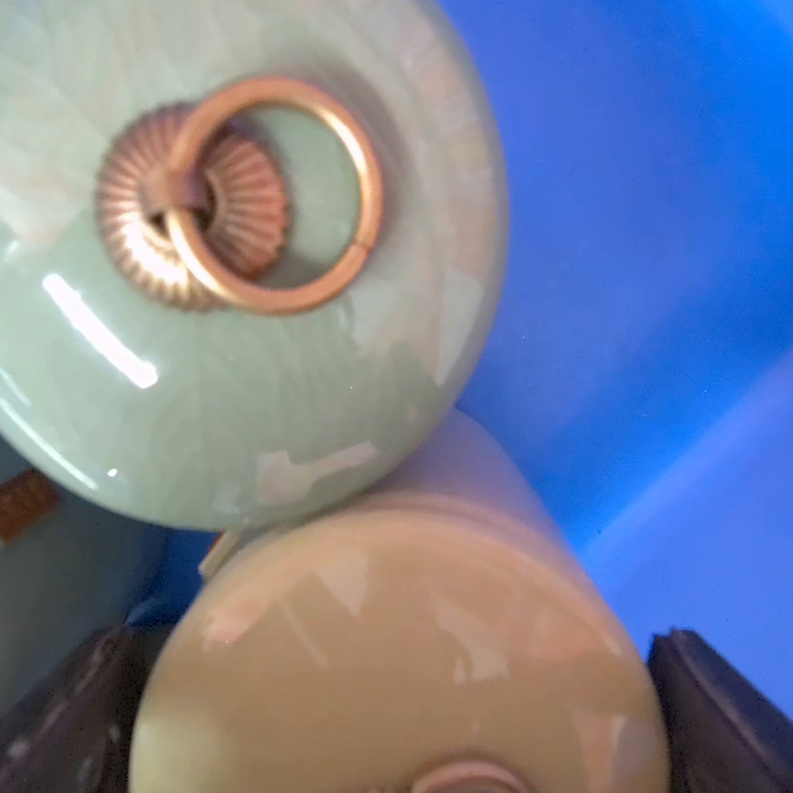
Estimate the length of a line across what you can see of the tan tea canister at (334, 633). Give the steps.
Actual span ≈ 5.9 cm
Opposite edges: (172, 633), (627, 633)
Span in pixels = 627 − 172 = 455 px
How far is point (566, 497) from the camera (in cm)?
17.3
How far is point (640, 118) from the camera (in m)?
0.163
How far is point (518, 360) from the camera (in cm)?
17.0
